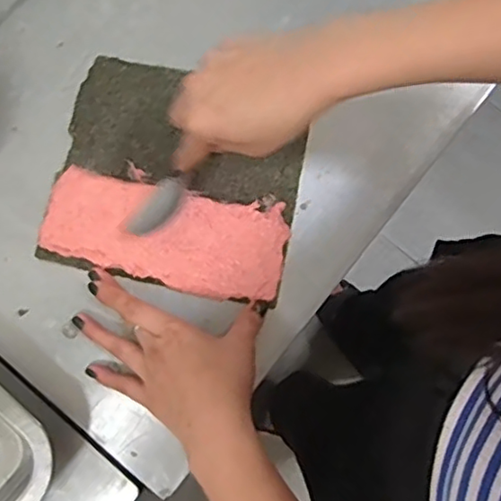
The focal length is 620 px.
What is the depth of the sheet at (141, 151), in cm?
50.2
